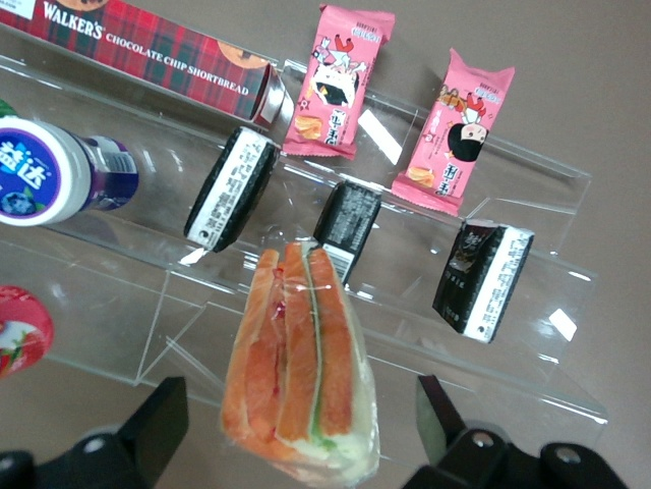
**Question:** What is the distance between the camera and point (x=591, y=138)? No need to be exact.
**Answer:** about 37 cm

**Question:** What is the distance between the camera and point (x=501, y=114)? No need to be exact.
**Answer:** about 36 cm

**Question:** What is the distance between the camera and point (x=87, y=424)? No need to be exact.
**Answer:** about 40 cm

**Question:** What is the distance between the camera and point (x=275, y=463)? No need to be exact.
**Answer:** about 14 cm

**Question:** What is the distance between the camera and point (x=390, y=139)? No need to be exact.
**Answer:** about 36 cm

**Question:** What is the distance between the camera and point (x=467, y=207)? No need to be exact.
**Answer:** about 38 cm

